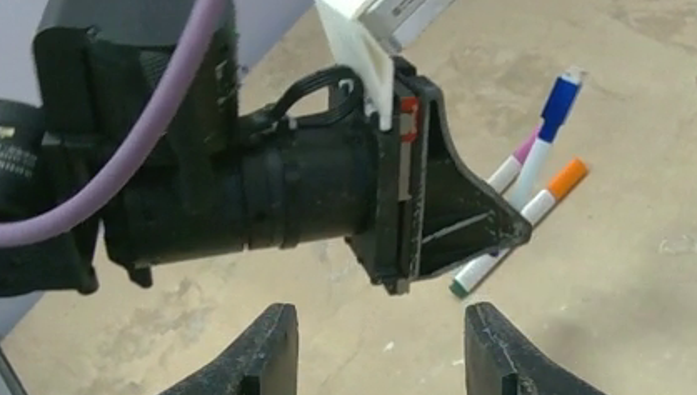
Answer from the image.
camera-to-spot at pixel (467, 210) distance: 35.8 cm.
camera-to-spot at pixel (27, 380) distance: 67.5 cm.
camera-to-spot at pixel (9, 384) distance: 67.9 cm.
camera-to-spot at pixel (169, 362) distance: 58.7 cm.
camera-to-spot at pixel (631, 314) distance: 40.1 cm.
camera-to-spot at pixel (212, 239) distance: 30.8 cm.
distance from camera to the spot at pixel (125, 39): 24.7 cm.
